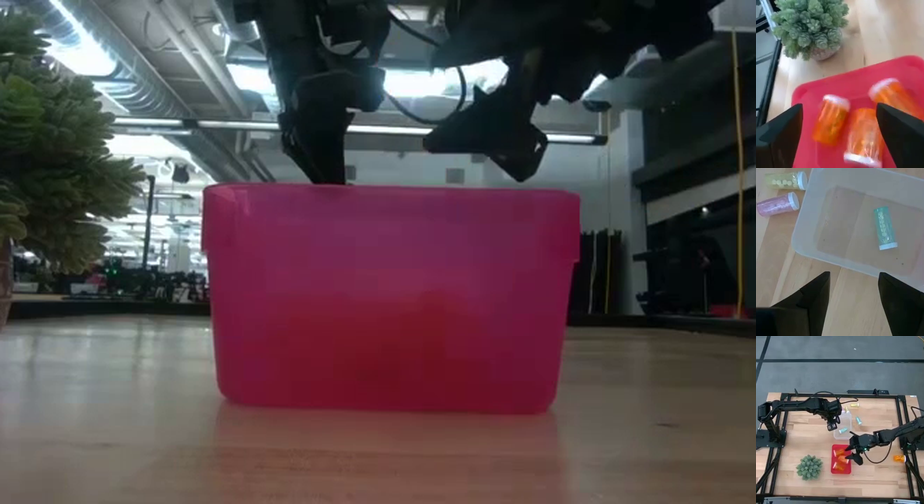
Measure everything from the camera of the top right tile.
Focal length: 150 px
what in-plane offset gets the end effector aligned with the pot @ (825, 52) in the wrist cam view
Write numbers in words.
Left by seventeen millimetres and up by nine millimetres
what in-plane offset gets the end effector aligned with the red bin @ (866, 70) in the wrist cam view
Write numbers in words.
Right by forty millimetres and up by two millimetres
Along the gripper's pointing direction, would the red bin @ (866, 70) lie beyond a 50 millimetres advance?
Yes
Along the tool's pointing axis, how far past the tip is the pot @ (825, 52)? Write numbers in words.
One hundred ninety-six millimetres
